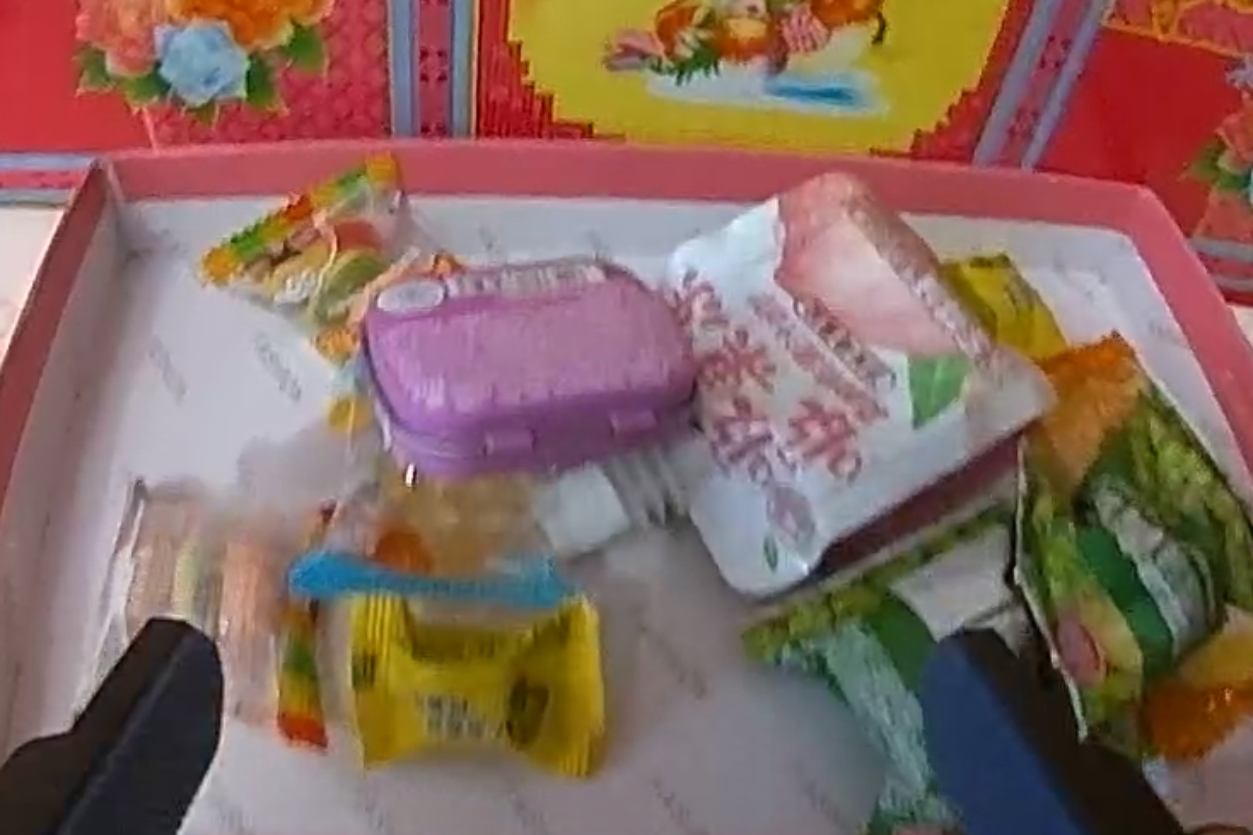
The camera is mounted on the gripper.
If I poke the right side of the yellow candy pack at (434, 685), as seen in the image, does it move closer to the green packet at (861, 632)? Answer: no
Nudging the green packet at (861, 632) so it sits further from the image's vertical centre line means moving it which way, left or right? Answer: right
If the camera wanted to lean toward the yellow candy pack, which way would it lean, left or right? Answer: left
